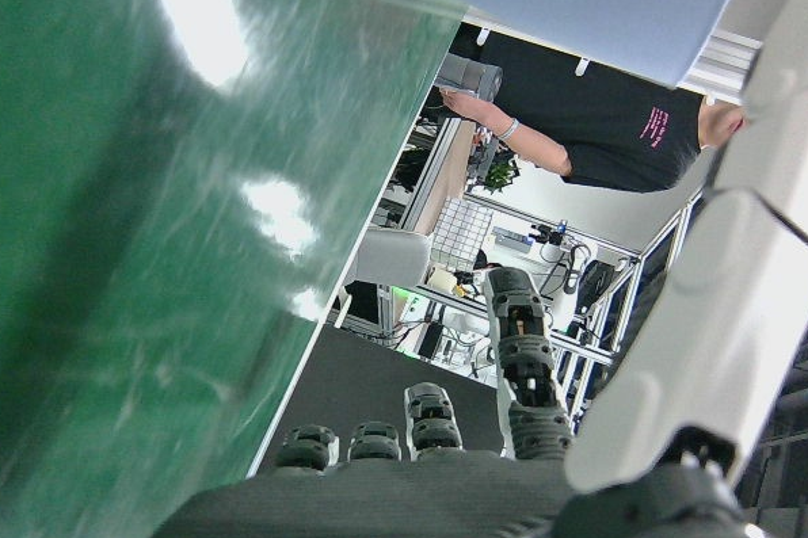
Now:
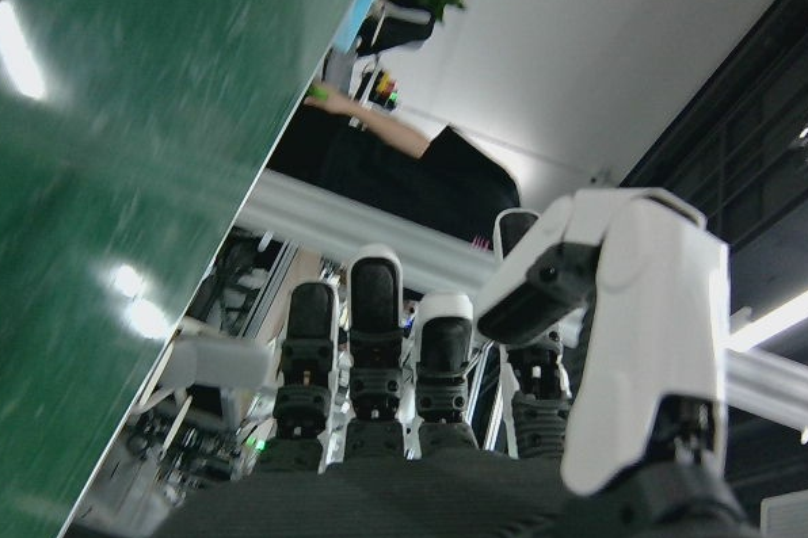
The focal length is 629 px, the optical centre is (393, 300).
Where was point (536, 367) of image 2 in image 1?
moved
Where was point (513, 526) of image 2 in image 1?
on the gripper
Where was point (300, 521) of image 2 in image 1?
on the gripper
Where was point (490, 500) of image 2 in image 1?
on the gripper
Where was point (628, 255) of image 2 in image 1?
moved
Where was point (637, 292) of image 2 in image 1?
moved
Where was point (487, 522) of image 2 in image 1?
on the gripper
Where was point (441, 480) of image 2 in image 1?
on the gripper
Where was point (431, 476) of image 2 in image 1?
on the gripper
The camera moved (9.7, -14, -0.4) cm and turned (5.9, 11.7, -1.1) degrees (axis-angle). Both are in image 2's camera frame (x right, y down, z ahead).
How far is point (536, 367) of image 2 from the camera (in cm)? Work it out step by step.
Match in image 1: it moved, so can't triangulate
Depth: about 19.1 cm
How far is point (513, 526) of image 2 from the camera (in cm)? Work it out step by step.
Match in image 1: it moves with the camera, so can't triangulate
Depth: about 9.5 cm
